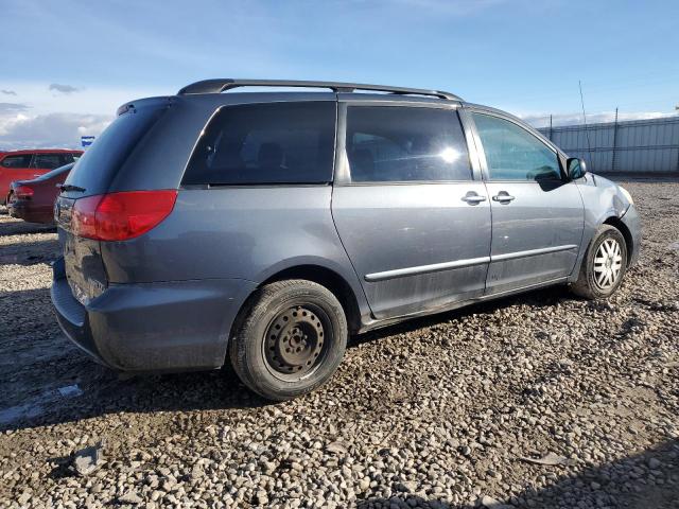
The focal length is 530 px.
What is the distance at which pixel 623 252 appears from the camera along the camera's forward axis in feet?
17.0

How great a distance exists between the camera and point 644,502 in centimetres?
228

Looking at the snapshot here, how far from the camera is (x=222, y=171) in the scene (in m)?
2.96

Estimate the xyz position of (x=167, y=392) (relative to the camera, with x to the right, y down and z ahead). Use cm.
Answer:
(-110, 88, 335)

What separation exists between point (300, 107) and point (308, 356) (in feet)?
5.11

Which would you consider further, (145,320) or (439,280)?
(439,280)

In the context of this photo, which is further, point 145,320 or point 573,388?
point 573,388

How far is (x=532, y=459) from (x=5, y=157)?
15062 millimetres

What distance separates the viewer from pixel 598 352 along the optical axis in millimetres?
3793

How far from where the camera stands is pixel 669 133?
26047 mm

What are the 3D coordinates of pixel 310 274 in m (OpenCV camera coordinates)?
(-0.18, 0.12, 3.25)

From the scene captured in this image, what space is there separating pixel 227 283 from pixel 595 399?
7.47ft

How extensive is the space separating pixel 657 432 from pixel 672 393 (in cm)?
52

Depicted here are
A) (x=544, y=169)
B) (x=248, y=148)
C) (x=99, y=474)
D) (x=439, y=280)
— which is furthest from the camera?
(x=544, y=169)

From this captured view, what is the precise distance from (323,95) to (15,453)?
2692 mm

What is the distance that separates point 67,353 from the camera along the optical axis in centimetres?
398

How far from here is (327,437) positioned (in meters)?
2.81

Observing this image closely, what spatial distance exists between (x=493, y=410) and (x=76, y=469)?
2222 mm

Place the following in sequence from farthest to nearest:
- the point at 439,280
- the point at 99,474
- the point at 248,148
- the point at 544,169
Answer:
the point at 544,169
the point at 439,280
the point at 248,148
the point at 99,474

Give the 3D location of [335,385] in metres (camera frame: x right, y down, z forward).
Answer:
(-0.02, 0.85, 3.42)

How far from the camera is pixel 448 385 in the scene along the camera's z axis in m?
3.36

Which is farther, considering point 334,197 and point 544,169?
point 544,169

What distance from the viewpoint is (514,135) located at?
4.49m
